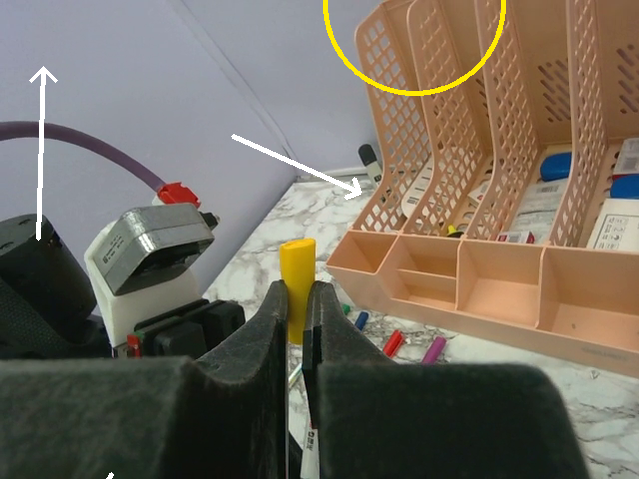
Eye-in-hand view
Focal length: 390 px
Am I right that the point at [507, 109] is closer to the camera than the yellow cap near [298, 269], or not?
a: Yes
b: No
b
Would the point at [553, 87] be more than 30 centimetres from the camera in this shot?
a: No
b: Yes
b
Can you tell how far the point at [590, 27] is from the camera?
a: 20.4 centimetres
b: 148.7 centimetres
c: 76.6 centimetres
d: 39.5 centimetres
d
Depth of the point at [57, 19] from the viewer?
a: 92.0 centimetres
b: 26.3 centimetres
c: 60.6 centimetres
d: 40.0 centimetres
c
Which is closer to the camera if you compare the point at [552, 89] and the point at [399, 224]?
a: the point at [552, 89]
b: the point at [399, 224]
a
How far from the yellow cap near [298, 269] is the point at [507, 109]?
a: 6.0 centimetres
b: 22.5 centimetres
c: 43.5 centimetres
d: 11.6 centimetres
c
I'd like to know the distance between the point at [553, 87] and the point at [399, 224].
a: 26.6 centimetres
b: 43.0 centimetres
a
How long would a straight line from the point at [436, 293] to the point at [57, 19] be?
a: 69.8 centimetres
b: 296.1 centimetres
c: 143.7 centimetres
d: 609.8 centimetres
a
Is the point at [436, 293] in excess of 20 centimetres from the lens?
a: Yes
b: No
a
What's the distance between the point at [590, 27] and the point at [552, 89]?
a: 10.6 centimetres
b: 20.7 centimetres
a
